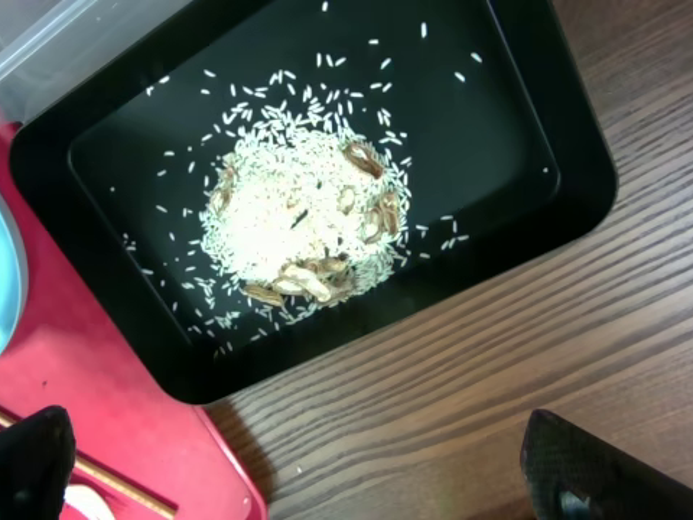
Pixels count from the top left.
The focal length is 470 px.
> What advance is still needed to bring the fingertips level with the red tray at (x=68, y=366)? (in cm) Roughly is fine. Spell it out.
Twenty centimetres
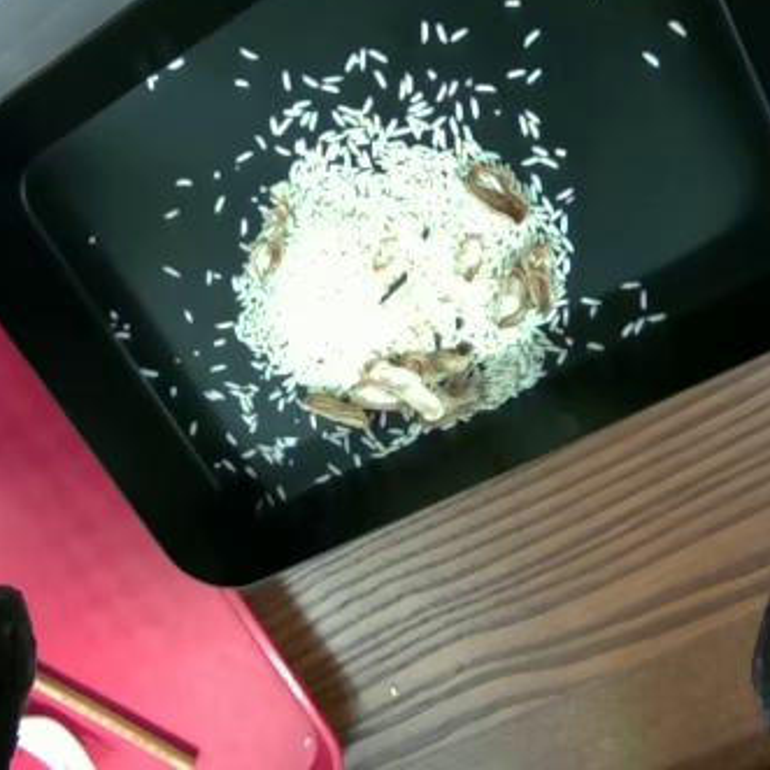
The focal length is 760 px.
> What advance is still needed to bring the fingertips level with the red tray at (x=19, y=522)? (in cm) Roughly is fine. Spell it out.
Twenty centimetres
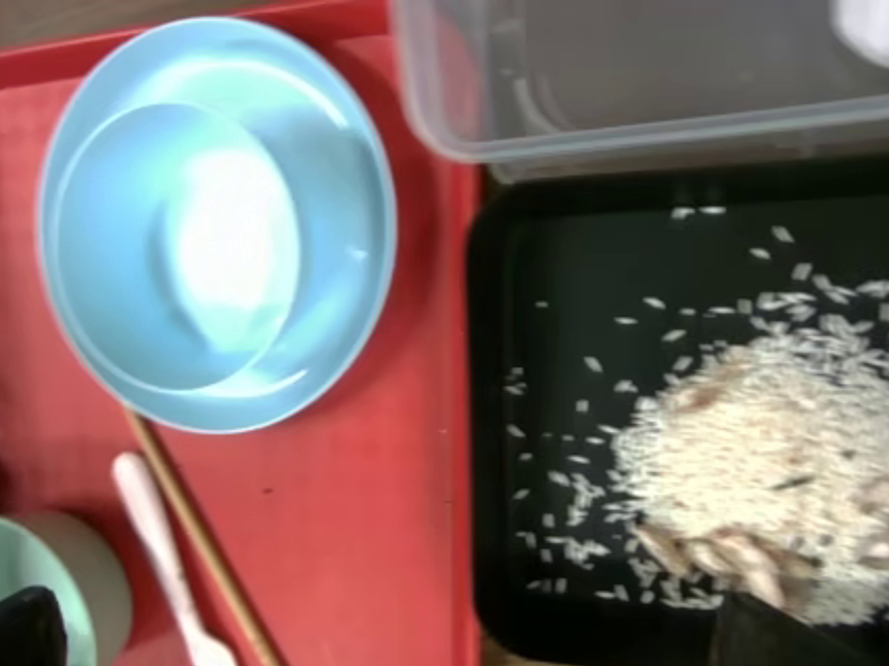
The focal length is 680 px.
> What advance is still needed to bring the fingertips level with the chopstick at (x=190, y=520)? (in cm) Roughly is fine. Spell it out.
Twenty-one centimetres
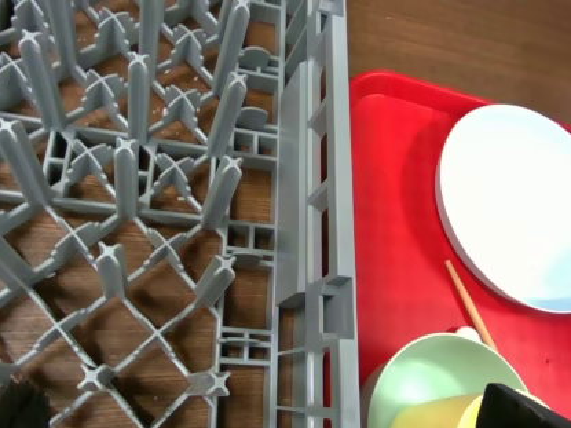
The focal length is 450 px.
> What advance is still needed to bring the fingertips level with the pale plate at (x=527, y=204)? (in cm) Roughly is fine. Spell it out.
Twenty-nine centimetres
